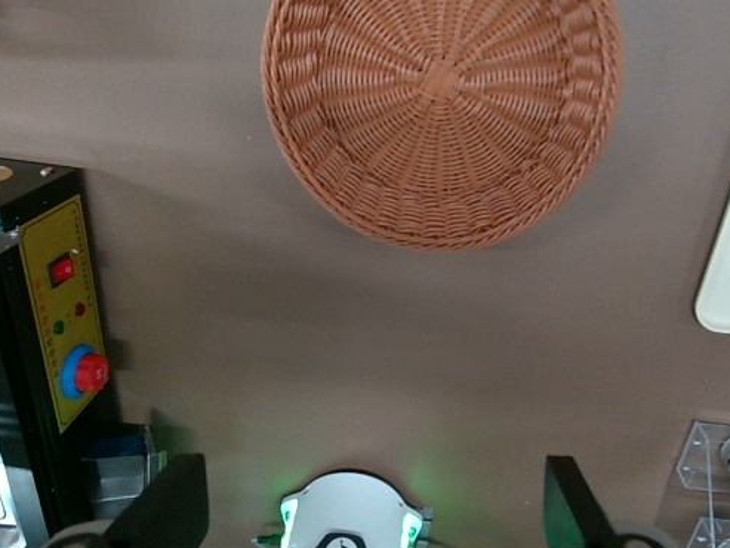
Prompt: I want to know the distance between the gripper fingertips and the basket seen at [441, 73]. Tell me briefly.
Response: Roughly 0.421 metres.

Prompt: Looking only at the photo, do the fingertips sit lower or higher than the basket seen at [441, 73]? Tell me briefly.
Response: The fingertips are lower in the photo.

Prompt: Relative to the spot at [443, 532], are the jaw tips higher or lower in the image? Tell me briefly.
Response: The jaw tips are higher in the image.

